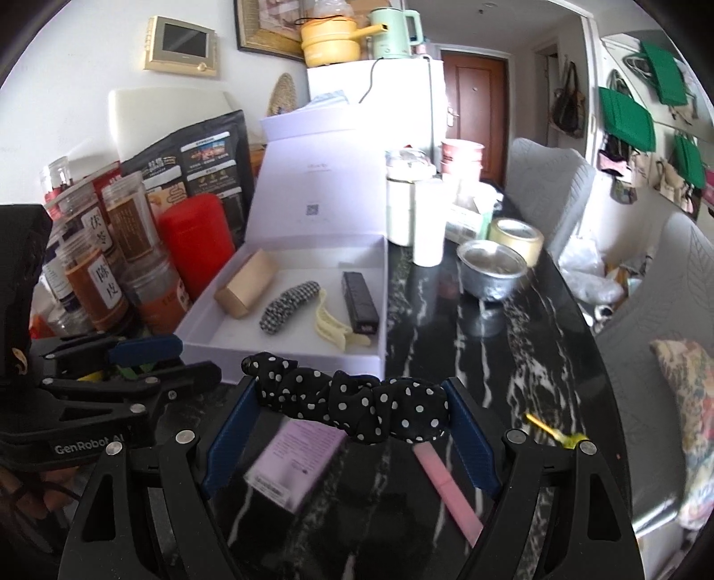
1. Say the depth of the surface at column 431, row 423. I need it in cm. Just the number.
9.2
2. Is it the case that the surface at column 323, row 511 lies farther from the camera than the surface at column 147, row 279? Yes or no?
no
3. Range to the surface at column 384, row 463 (cm)? Just the number.
19.7
4. Can you tell how far the surface at column 196, row 262 is from the camera (cm)? Just the number.
33.1
5. How far into the scene is the surface at column 561, row 293, counting from the camera (cm)? Just the number.
33.7
